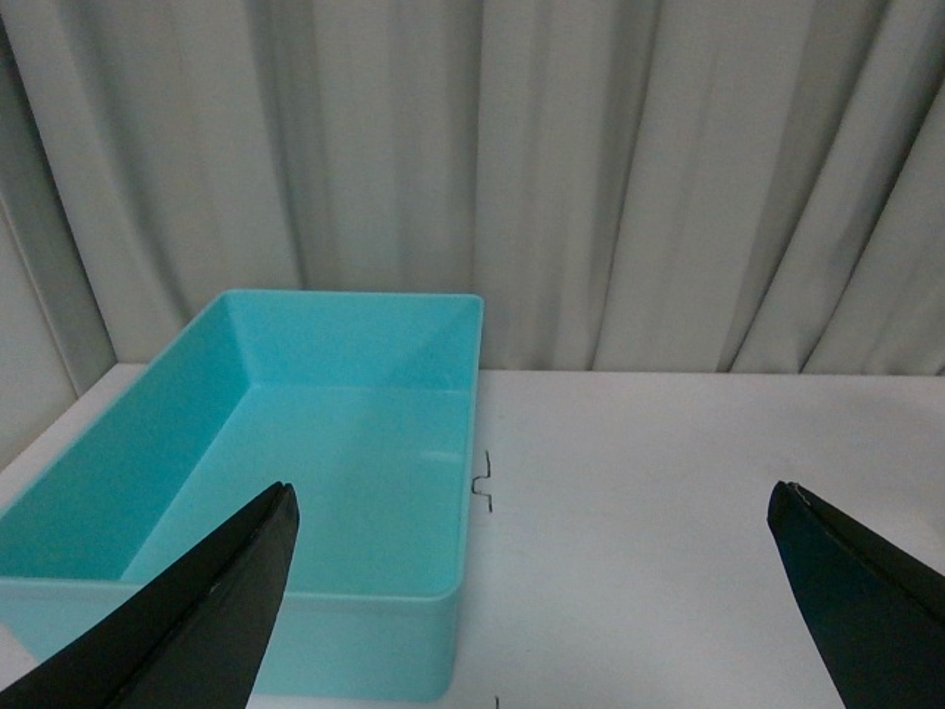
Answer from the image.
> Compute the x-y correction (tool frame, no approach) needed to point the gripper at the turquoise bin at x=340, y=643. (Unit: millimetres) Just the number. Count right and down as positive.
-72, +190
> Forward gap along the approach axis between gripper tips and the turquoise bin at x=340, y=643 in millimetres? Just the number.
101
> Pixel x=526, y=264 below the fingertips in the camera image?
no
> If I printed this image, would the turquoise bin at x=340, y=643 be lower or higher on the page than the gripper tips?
lower
